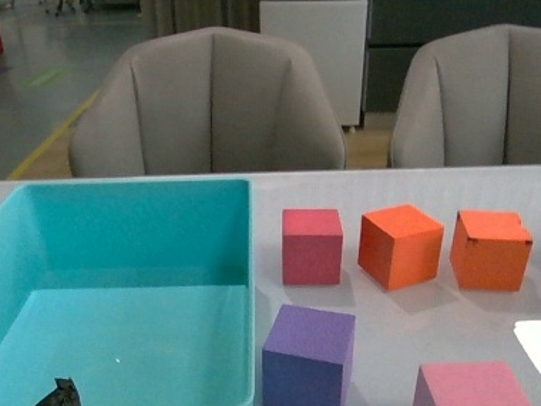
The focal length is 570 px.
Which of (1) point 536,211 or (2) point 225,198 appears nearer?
(2) point 225,198

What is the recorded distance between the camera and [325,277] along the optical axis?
57.5 cm

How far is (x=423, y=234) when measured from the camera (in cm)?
55.6

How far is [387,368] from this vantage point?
1.541 ft

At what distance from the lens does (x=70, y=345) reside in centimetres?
49.0

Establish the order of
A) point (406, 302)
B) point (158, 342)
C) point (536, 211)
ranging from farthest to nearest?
point (536, 211)
point (406, 302)
point (158, 342)

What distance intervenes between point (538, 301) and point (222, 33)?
0.749 m

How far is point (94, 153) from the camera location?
3.200 feet

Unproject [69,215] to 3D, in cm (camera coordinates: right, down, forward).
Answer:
(-20.6, 1.3, 57.5)

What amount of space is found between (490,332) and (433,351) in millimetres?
64

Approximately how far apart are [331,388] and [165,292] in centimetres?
23.1

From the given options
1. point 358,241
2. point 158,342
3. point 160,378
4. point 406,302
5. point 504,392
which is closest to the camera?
point 504,392

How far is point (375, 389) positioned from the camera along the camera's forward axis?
1.463 ft

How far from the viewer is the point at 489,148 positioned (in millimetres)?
1059

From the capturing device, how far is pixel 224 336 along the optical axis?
502mm

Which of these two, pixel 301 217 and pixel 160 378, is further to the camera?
pixel 301 217

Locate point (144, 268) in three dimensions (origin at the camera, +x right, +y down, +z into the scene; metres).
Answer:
(-0.135, 0.070, 0.600)

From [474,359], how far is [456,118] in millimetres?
651

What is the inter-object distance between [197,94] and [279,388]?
754 millimetres

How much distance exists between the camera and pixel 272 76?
1.050m

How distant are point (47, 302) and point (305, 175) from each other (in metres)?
0.431

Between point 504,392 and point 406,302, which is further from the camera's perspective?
point 406,302

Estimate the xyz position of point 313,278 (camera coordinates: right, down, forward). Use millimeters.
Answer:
(44, 77, 576)
